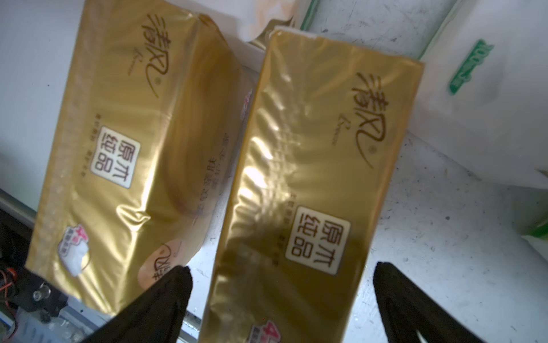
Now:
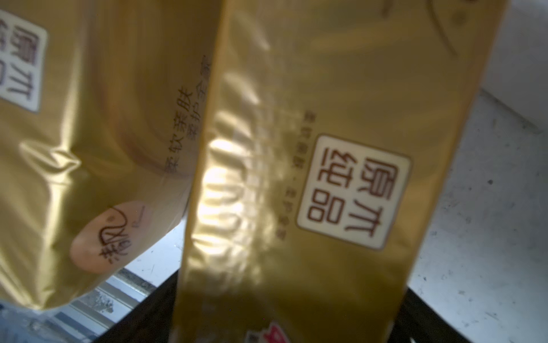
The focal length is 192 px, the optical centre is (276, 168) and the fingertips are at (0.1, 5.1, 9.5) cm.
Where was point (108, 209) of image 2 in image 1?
[161, 245]
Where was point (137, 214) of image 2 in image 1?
[177, 247]
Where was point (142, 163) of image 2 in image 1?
[183, 213]
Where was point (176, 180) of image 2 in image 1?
[201, 219]
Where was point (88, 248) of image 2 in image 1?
[147, 273]
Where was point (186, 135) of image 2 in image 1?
[210, 187]
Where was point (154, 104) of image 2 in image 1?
[194, 173]
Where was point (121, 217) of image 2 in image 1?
[168, 250]
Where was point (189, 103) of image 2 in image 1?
[214, 166]
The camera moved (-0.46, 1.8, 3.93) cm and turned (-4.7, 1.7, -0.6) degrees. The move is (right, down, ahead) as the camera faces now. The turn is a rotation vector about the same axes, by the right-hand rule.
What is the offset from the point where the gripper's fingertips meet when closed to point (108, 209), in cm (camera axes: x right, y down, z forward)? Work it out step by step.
In image 1: (161, 245)
Lens distortion: small
Without the rotation = (161, 245) rotated by (4.7, -1.7, 0.6) degrees = (156, 227)
Disparity in x = 156 - 108 = 48 px
Pixels from centre = 156 - 276 = -120 px
Depth = (focal length * move right - pixels from centre * move ahead) / disparity = (192 * (-0.46) - (-120) * 3.93) / 48 = (-88.32 - (-471.6)) / 48 = 383.28 / 48 = 8.0 cm
Right of the camera = (x - centre x) * depth / focal length = (108 - 276) * 8.0 / 192 = -7.0 cm
Down from the camera = (y - centre y) * depth / focal length = (209 - 168) * 8.0 / 192 = 1.7 cm
Offset = (right, down, depth) - fingertips = (-7.0, 1.7, 8.0) - (0.1, 5.1, 9.5) = (-7.1, -3.4, -1.5) cm
Between the fingers? no
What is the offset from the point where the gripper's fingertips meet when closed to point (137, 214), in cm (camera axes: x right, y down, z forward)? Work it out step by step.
In image 1: (177, 247)
Lens distortion: small
Without the rotation = (177, 247) rotated by (4.7, -1.7, 0.6) degrees = (172, 229)
Disparity in x = 172 - 137 = 35 px
Pixels from centre = 172 - 276 = -104 px
Depth = (focal length * move right - pixels from centre * move ahead) / disparity = (192 * (-0.46) - (-104) * 3.93) / 35 = (-88.32 - (-408.72)) / 35 = 320.4 / 35 = 9.2 cm
Right of the camera ~ -6.7 cm
Down from the camera ~ 2.0 cm
Offset = (right, down, depth) - fingertips = (-6.7, 2.0, 9.2) - (0.1, 5.1, 9.5) = (-6.8, -3.1, -0.3) cm
Between the fingers? no
